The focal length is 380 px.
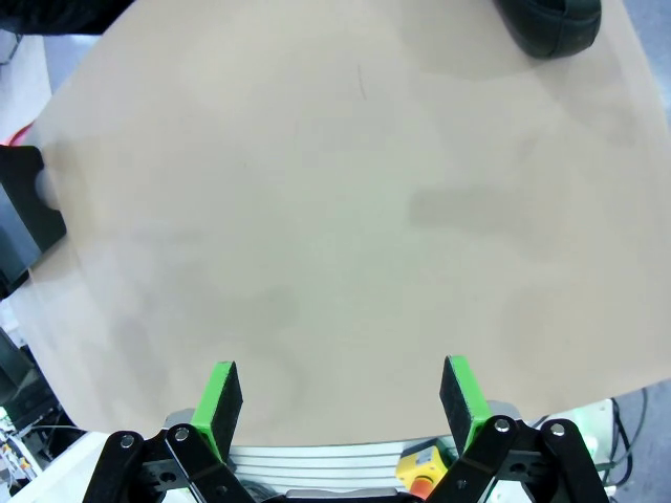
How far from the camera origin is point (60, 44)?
150.9 cm

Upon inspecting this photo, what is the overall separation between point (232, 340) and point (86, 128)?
34.6cm

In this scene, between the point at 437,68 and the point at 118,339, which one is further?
the point at 118,339

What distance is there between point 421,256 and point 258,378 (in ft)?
0.822

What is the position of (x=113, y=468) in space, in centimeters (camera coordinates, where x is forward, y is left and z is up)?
(7.1, 5.4, -5.1)

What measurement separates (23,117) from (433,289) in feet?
9.252

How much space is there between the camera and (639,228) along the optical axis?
24.7 cm

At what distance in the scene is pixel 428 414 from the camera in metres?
0.374

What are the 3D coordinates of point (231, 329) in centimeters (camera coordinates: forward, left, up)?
(42.5, 12.2, -8.1)

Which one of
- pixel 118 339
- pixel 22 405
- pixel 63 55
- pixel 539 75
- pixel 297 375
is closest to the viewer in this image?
pixel 539 75

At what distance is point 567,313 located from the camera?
0.958 feet

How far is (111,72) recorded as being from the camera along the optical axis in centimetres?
37.2

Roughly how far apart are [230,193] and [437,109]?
0.213 metres

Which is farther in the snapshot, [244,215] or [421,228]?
[244,215]

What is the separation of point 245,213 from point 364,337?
0.558 feet

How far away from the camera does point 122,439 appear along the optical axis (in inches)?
3.19

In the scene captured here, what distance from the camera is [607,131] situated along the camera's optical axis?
235mm

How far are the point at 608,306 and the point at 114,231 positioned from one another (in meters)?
0.569

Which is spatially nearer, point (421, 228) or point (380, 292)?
point (421, 228)

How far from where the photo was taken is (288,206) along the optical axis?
1.150 feet

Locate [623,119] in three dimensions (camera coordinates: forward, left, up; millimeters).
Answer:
(227, -229, 112)

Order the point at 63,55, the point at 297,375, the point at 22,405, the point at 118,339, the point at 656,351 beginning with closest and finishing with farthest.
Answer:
1. the point at 656,351
2. the point at 297,375
3. the point at 118,339
4. the point at 63,55
5. the point at 22,405

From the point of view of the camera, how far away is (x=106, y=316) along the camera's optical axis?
0.516m
